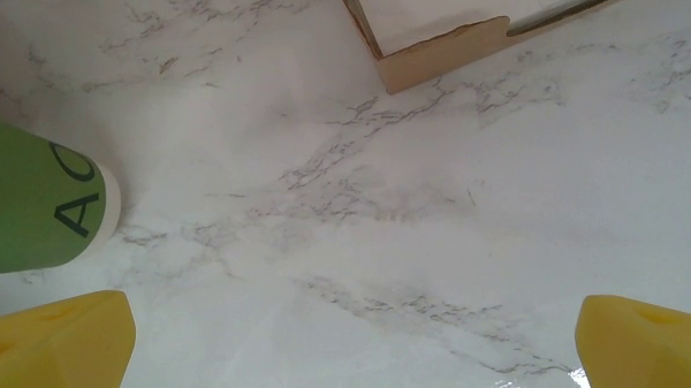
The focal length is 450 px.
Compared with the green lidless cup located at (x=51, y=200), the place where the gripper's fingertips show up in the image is lower.
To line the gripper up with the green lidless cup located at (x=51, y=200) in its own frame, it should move 0.14 meters left and 0.04 meters down.
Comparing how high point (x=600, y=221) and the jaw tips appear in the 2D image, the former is higher.
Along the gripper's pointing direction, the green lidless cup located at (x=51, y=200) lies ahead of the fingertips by 0.11 meters.
